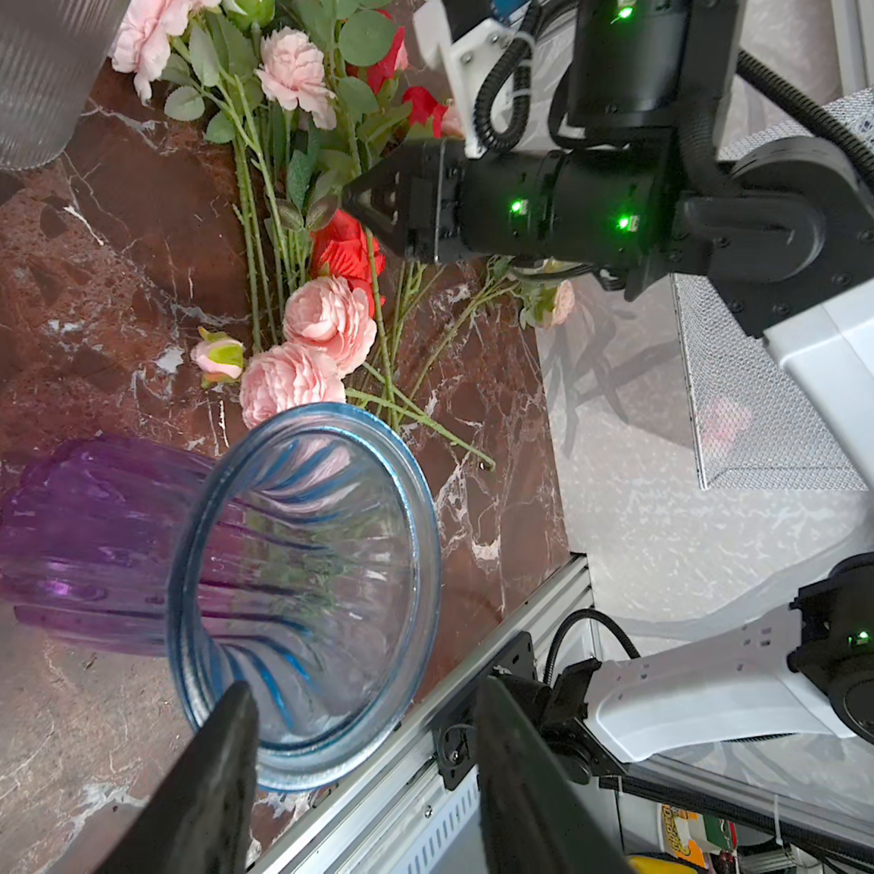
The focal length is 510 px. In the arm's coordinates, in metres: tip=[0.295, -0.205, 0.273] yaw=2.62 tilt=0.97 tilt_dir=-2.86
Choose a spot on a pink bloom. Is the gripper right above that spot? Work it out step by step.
Pink bloom: at (330, 310)
Going straight down, the gripper lands at: (215, 659)
Gap right in the picture ≈ 0.157 m
Gap up in the picture ≈ 0.164 m
Picture right, in the arm's axes = (cos(yaw), sin(yaw)) = (cos(2.62), sin(2.62)) = (-0.867, 0.498)
Picture up, in the arm's axes = (-sin(yaw), cos(yaw)) = (-0.498, -0.867)
Move = gap right · picture right + gap up · picture up = 0.157 · (-0.867, 0.498) + 0.164 · (-0.498, -0.867) = (-0.218, -0.064) m
Goal = tip + move = (0.295, -0.205) + (-0.218, -0.064) = (0.077, -0.269) m
Distance to move = √((-0.218)² + (-0.064)²) = 0.227 m
Lined up (within 0.02 m)? 0.227 ≥ 0.02, so no
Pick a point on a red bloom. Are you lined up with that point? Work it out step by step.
Red bloom: at (340, 244)
Going straight down, the gripper lands at: (215, 659)
Gap right in the picture ≈ 0.181 m
Gap up in the picture ≈ 0.226 m
Picture right, in the arm's axes = (cos(yaw), sin(yaw)) = (cos(2.62), sin(2.62)) = (-0.867, 0.498)
Picture up, in the arm's axes = (-sin(yaw), cos(yaw)) = (-0.498, -0.867)
Move = gap right · picture right + gap up · picture up = 0.181 · (-0.867, 0.498) + 0.226 · (-0.498, -0.867) = (-0.269, -0.106) m
Goal = tip + move = (0.295, -0.205) + (-0.269, -0.106) = (0.026, -0.311) m
Distance to move = √((-0.269)² + (-0.106)²) = 0.289 m
Lined up (within 0.02 m)? 0.289 ≥ 0.02, so no
